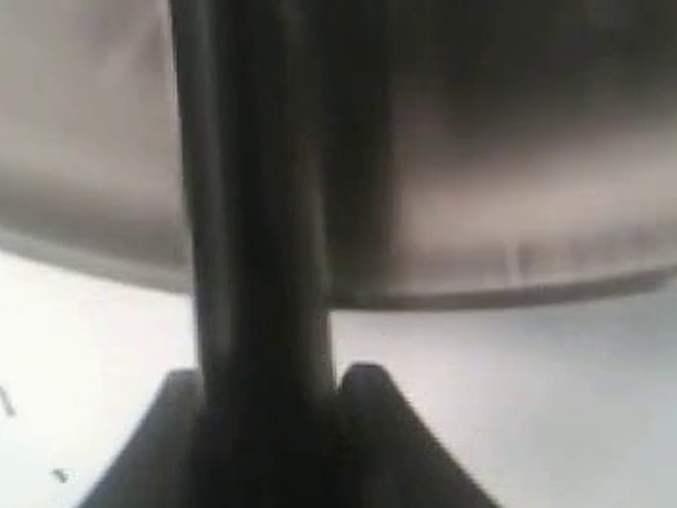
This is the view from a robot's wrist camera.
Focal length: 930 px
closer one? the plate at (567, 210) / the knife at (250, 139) The knife
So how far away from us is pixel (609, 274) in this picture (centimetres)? 12.8 centimetres
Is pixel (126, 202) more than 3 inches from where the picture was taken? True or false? True
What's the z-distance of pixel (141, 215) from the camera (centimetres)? 13.5 centimetres
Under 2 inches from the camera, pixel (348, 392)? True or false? False
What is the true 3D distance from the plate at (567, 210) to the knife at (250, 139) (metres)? 0.047 metres
